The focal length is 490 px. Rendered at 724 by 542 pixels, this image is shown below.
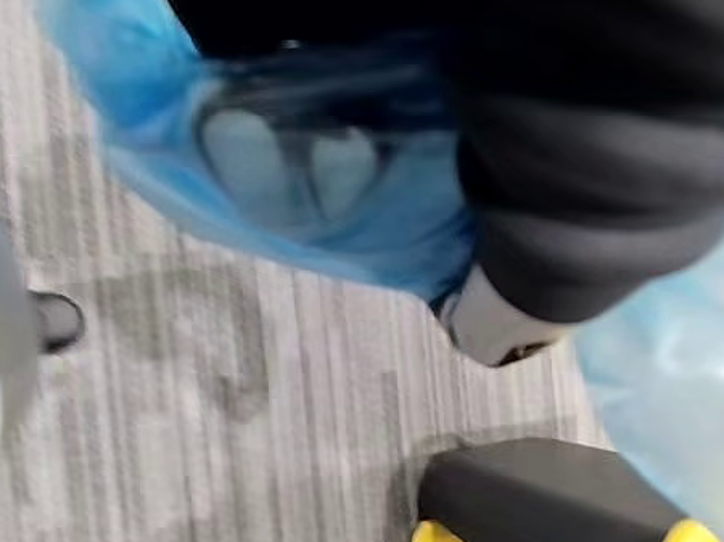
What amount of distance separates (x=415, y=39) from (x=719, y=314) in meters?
0.088

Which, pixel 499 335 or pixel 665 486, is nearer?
pixel 499 335

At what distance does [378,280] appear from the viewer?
108 millimetres

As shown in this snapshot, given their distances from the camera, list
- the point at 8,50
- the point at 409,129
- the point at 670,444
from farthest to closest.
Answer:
1. the point at 8,50
2. the point at 670,444
3. the point at 409,129

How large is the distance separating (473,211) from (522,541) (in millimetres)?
500

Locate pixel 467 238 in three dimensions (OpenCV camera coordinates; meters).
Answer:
(0.020, -0.006, 0.089)

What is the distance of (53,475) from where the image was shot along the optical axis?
515 mm

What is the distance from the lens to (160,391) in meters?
0.557

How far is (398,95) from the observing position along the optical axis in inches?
3.27

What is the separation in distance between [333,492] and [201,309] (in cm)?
28.7

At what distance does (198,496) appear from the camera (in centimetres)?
56.3

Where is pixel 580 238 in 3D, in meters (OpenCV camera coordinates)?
(0.028, -0.004, 0.060)

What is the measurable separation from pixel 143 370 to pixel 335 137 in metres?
0.533

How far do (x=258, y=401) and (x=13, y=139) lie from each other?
362 mm

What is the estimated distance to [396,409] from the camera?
664 millimetres

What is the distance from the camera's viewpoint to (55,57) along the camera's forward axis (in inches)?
21.45

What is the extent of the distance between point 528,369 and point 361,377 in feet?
0.989

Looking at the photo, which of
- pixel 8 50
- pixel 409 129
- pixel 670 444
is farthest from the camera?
pixel 8 50

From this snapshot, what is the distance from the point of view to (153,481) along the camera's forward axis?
547 millimetres

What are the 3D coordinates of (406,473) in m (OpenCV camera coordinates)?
(0.063, 0.285, 0.661)

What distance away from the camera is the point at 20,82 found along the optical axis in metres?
0.530

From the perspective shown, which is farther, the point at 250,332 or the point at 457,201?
the point at 250,332
